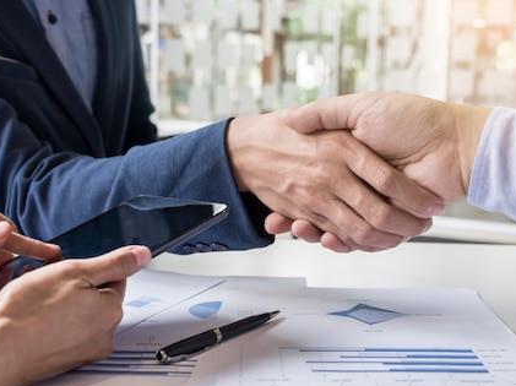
[request] Please identify which of the black tablet and the spot at (x=244, y=143) is nearest the camera.
[reply] the black tablet
[request] Tell me which of the black pen and the spot at (x=357, y=132) sits nearer to the lens.
[reply] the black pen
[request] Which lies at a shorter distance from the camera: the spot at (x=271, y=177) or the spot at (x=22, y=302)?
[reply] the spot at (x=22, y=302)
[request] For the log: distance between the black pen near (x=211, y=338) and the black tablet near (x=77, y=245)?
[reply] 14.5 centimeters
[request] Estimate the real-world distance between the spot at (x=357, y=132) and the spot at (x=244, y=143).
[reply] 10.4 centimeters
